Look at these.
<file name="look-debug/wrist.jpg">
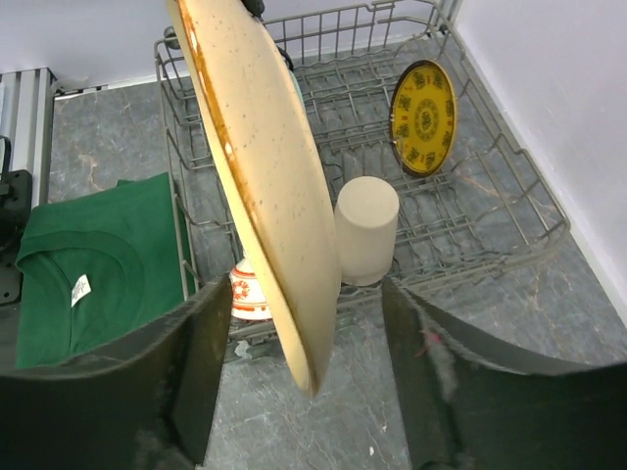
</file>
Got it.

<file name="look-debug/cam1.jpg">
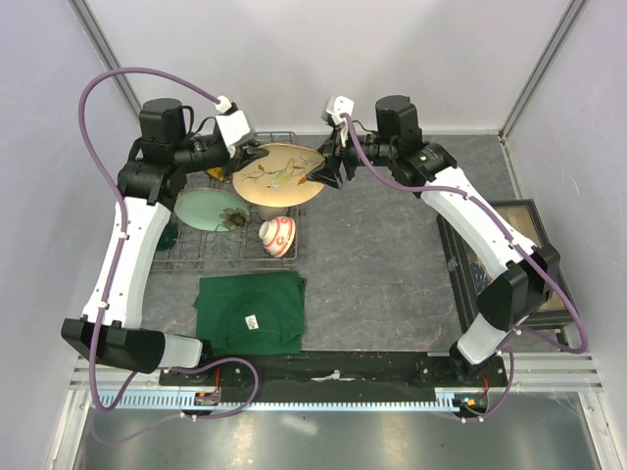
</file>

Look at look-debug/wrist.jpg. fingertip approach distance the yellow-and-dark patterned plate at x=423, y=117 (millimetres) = 377
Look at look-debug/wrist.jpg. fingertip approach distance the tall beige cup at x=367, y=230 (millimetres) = 163
